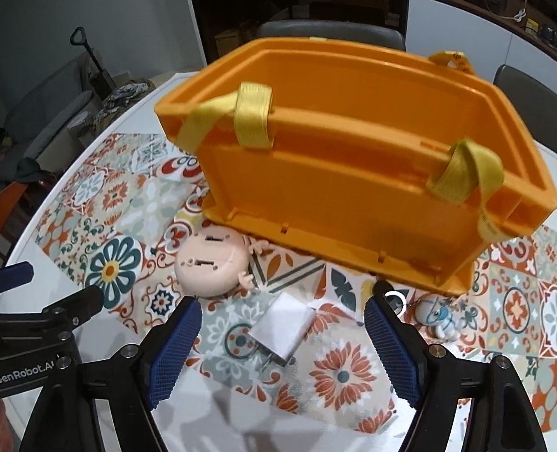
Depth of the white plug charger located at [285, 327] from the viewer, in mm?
185 mm.

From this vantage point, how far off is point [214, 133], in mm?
160 mm.

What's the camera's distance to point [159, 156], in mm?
371 mm.

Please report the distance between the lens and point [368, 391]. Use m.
0.165 m.

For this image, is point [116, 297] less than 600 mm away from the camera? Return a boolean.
True

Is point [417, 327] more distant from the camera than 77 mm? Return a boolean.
True

